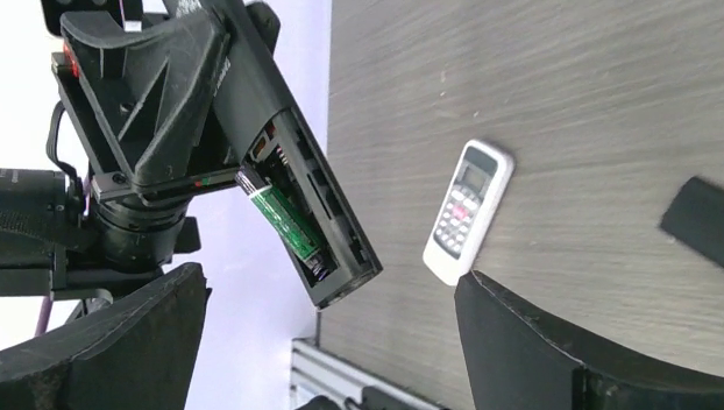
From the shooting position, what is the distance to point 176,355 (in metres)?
0.12

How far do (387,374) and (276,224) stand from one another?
0.45 metres

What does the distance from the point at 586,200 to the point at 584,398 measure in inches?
13.33

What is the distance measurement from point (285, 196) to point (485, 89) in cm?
35.2

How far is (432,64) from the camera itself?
1.788 feet

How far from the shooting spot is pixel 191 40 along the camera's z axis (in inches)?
7.03

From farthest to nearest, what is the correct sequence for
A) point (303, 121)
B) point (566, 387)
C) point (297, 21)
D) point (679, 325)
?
1. point (297, 21)
2. point (679, 325)
3. point (303, 121)
4. point (566, 387)

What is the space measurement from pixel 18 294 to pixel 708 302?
1.340 ft

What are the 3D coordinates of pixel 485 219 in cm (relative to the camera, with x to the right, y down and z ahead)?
(10.9, 1.3, 45.2)

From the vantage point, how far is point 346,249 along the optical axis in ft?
0.52

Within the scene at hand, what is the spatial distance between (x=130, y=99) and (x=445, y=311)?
36.9 cm

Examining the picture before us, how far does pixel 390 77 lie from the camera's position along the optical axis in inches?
24.04

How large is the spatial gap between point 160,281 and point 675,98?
0.34 m

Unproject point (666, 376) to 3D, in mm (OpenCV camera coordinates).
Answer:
(43, 25, 72)

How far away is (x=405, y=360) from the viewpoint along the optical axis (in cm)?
55.1

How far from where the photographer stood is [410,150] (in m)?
0.57

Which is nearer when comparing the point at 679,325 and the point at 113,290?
the point at 113,290

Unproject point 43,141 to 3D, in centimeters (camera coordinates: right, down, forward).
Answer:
(-39.4, -7.8, 60.5)

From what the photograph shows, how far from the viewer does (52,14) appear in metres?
0.26

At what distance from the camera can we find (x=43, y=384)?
6.6cm

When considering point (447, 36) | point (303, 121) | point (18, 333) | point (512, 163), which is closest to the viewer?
point (303, 121)

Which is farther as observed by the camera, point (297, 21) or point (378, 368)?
point (297, 21)

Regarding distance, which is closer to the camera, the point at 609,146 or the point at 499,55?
the point at 609,146
